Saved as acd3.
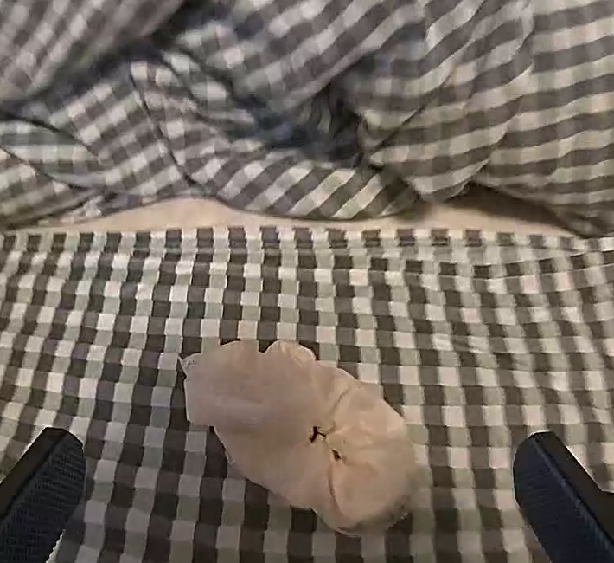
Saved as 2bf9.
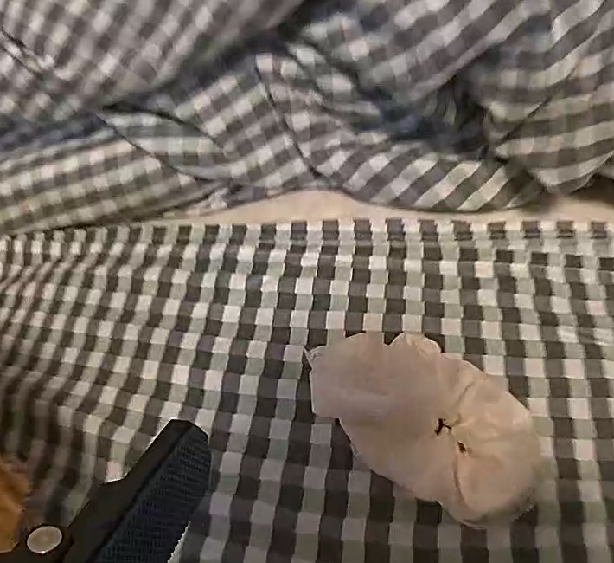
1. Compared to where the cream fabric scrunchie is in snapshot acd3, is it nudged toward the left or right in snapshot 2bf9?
right
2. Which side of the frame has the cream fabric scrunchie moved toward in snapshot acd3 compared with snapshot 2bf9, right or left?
left
